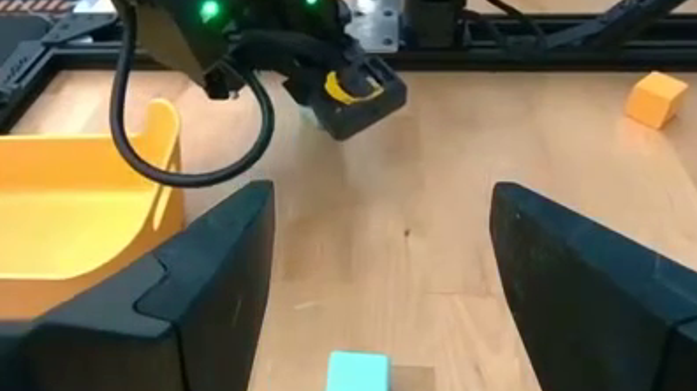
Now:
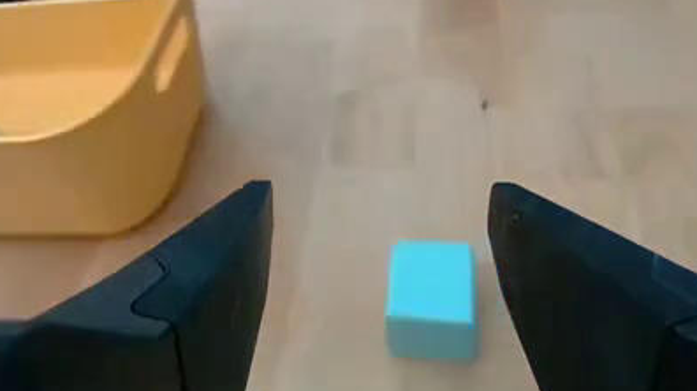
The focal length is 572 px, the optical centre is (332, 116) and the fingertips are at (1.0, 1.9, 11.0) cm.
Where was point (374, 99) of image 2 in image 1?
[320, 224]
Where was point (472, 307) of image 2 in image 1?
out of view
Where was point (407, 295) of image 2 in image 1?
out of view
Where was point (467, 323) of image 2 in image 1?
out of view
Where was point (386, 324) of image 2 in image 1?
out of view
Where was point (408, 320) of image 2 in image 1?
out of view
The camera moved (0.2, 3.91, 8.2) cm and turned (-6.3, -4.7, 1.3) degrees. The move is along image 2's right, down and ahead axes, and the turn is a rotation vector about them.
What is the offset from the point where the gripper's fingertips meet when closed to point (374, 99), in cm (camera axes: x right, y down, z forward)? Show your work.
Same point in image 1: (320, 224)
Lens distortion: small
Without the rotation = (320, 224) rotated by (6.3, 4.7, -1.3) degrees = (369, 160)
Shift in y = 160 - 99 = 61 px
Pixels from centre = 160 - 116 = 44 px
Depth = (focal length × move down - pixels from centre × move ahead) / shift = (572 × 3.91 - 44 × 8.2) / 61 = (2236.52 - 360.8) / 61 = 1875.72 / 61 = 30.7 cm
Right of the camera = (x - centre x) × depth / focal length = (374 - 332) × 30.7 / 572 = 2.3 cm
Down from the camera = (y - centre y) × depth / focal length = (99 - 116) × 30.7 / 572 = -0.9 cm
From the fingertips = (right, down, depth) - fingertips = (2.3, -0.9, 30.7) - (1.0, 1.9, 11.0) = (1.3, -2.8, 19.7) cm
Between the fingers? no
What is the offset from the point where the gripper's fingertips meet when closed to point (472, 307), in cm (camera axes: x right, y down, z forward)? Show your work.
Same point in image 1: out of view, so can't triangulate
Depth ≈ 18.8 cm
Right of the camera = (x - centre x) × depth / focal length = (472 - 332) × 18.8 / 572 = 4.6 cm
Down from the camera = (y - centre y) × depth / focal length = (307 - 116) × 18.8 / 572 = 6.3 cm
From the fingertips = (right, down, depth) - fingertips = (4.6, 6.3, 18.8) - (1.0, 1.9, 11.0) = (3.6, 4.4, 7.8) cm
Between the fingers? no
